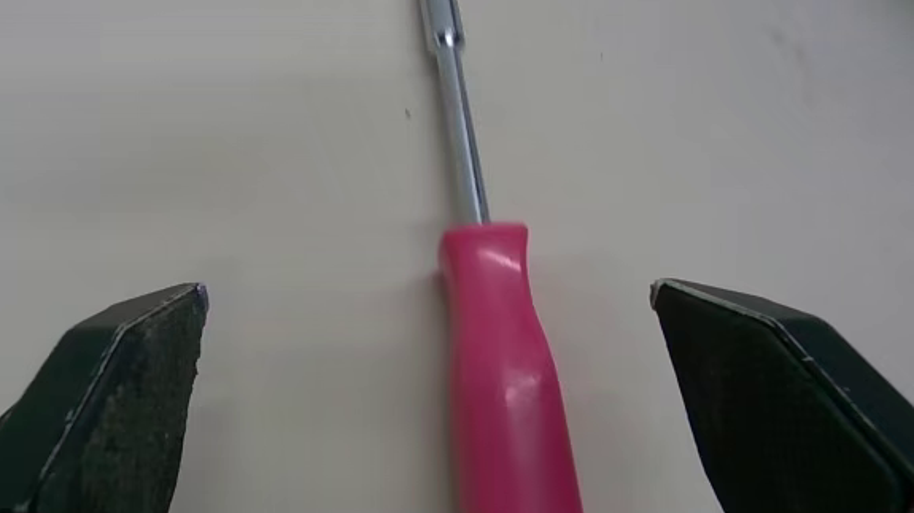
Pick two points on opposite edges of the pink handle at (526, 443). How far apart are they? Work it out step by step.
Real size ≈ 2.1 cm
Endpoints: (455, 455), (568, 437)
Apparent size = √((568 - 455)² + (455 - 437)²) = 114 px
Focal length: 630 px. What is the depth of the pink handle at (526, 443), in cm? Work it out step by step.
Depth = focal length × real size / apparent size = 630 × 2.1 / 114 = 11.6 cm
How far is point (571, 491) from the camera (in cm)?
11.1
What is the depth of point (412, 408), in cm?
13.1
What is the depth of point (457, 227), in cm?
14.7
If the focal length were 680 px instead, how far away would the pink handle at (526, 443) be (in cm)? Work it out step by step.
Depth = focal length × real size / apparent size = 680 × 2.1 / 114 = 12.5 cm
